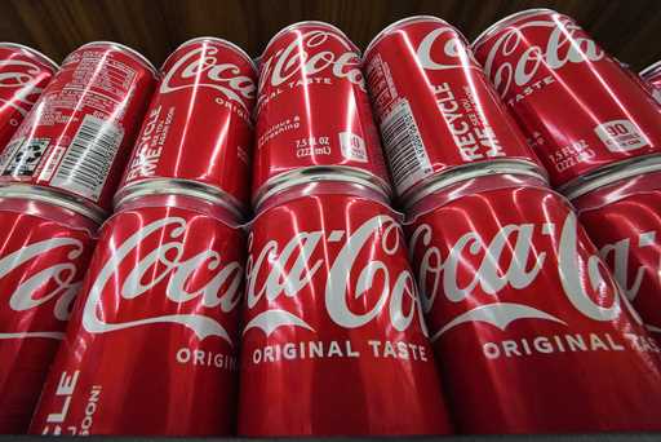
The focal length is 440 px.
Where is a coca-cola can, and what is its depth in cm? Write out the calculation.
Pixel: (335, 319)
Endpoints: (311, 182), (353, 433)
Size in pixels = √((353 - 311)² + (433 - 182)²) = 254 px
True size ≈ 7.9 cm
Depth = focal length · true size / size in pixels = 440 · 7.9 / 254 = 13.7 cm
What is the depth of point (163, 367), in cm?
13.1
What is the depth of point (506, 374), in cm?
12.7
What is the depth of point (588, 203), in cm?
17.2
